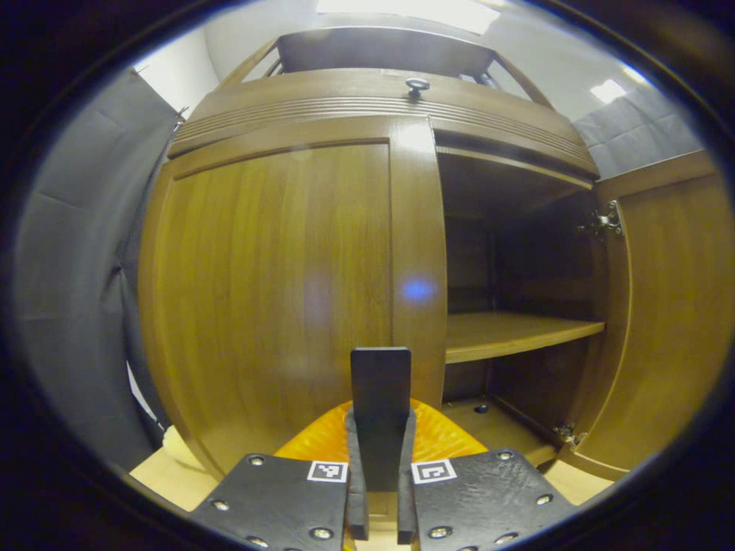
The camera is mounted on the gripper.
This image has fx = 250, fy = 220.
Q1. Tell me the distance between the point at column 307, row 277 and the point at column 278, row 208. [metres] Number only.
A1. 0.059

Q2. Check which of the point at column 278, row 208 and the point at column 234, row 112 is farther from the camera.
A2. point at column 234, row 112

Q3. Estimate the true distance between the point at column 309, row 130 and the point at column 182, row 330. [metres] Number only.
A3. 0.206

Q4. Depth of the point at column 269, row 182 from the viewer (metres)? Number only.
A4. 0.157

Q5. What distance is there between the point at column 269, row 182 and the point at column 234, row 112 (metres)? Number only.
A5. 0.158

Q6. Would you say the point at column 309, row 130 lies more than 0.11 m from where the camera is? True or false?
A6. True

